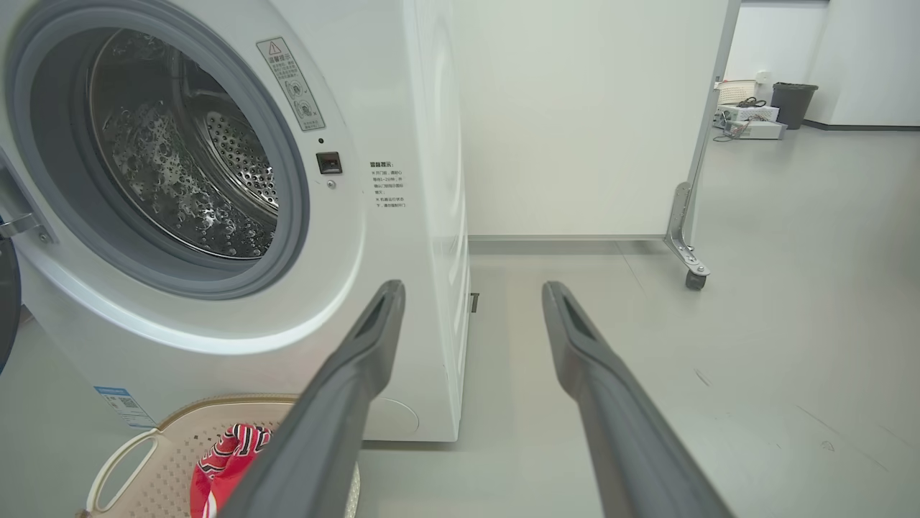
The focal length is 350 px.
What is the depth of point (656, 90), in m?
0.747
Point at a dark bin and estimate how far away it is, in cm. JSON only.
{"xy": [793, 104], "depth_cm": 236.4}
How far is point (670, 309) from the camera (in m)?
0.765
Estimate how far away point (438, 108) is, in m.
0.386
